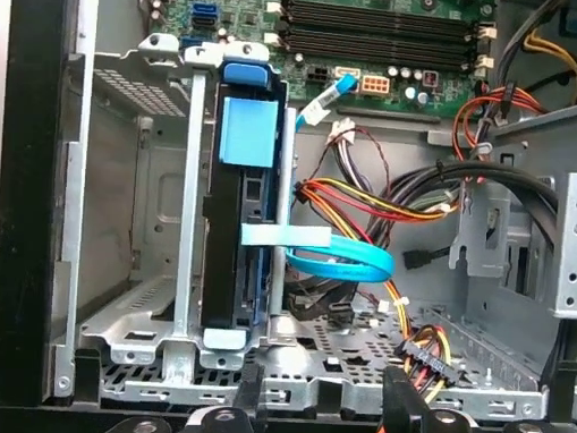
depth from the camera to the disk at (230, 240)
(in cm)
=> Roughly 18.3 centimeters from the viewpoint.
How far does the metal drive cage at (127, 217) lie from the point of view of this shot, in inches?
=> 12.2 inches or so.
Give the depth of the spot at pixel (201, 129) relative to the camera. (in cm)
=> 17.9 centimeters from the camera.
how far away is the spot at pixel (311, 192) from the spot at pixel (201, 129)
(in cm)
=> Roughly 11.7 centimeters.
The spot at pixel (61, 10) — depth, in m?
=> The camera is 0.155 meters from the spot at pixel (61, 10).
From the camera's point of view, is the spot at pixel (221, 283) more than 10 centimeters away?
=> yes
